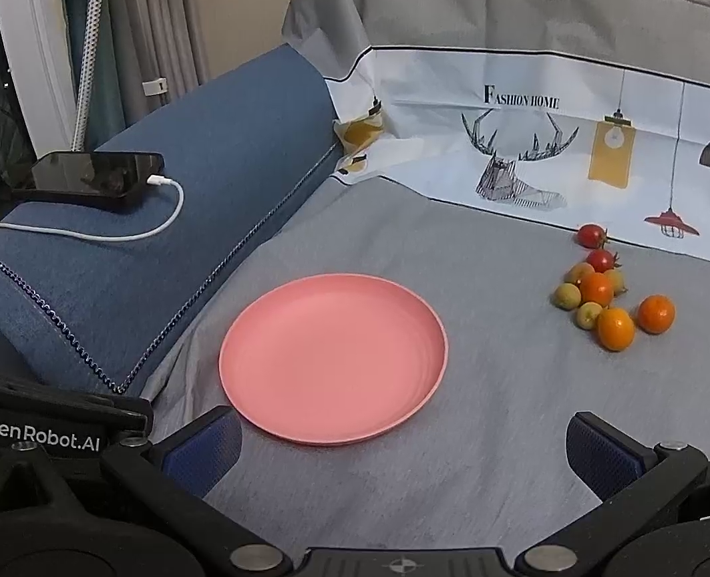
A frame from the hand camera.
Find the distance between the empty pink plate at (333, 358) and the camera. -> 44.6 centimetres
I'd like the distance from the camera to the point at (175, 410). -> 39.6 centimetres
Distance of the blue padded armrest at (176, 250) from the lens? -> 44.8 centimetres
What's the z-distance of the black phone at (96, 179) from the camera? -> 40.9 centimetres
Is the point at (314, 123) less than 100 centimetres away from where the picture was taken? Yes or no? -> yes
Depth-wise, which is further back, the point at (123, 73) or the point at (614, 421)? -> the point at (123, 73)
distance from the point at (314, 123) to the empty pink plate at (333, 358)? -> 36.7 centimetres
